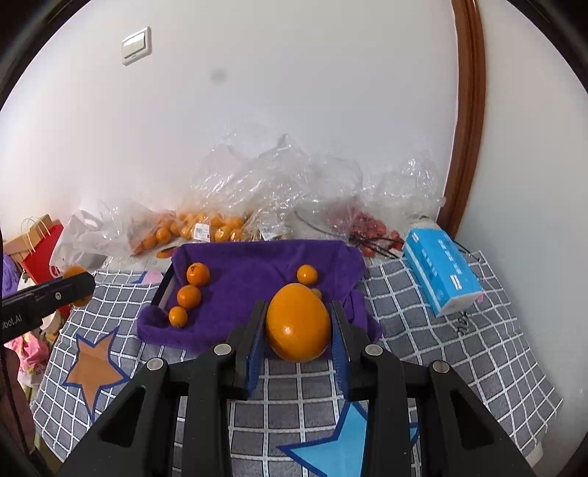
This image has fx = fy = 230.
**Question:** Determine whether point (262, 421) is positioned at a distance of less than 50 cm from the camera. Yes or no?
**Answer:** yes

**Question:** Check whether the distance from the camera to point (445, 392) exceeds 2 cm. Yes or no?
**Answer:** yes

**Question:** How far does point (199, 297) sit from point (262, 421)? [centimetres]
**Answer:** 21.7

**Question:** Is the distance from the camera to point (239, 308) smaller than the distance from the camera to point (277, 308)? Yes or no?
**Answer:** no

